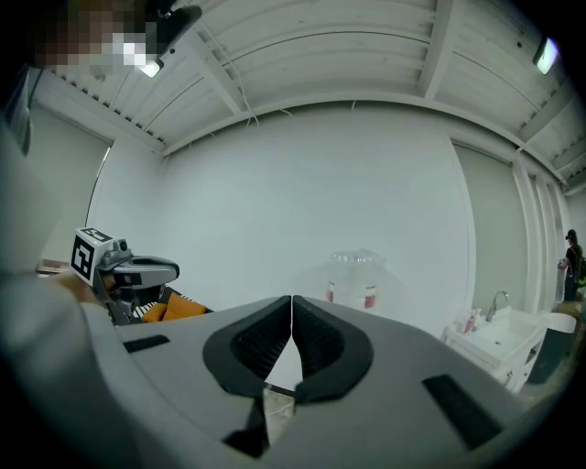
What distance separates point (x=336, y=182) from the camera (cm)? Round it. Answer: 92 centimeters.
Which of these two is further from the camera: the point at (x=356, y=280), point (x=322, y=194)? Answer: Point (x=322, y=194).
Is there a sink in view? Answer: Yes, there is a white sink in view.
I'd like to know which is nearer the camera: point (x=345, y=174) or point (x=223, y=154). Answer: Point (x=345, y=174).
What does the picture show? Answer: A wide fisheye view past a gripper's dark jaws shows a white-walled room with a sink on the right, another handheld device on the left and a person in the background.
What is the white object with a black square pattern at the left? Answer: It is a fiducial marker block attached to a handheld gripper device.
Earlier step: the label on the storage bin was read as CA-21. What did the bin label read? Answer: The bin label read CA-21.
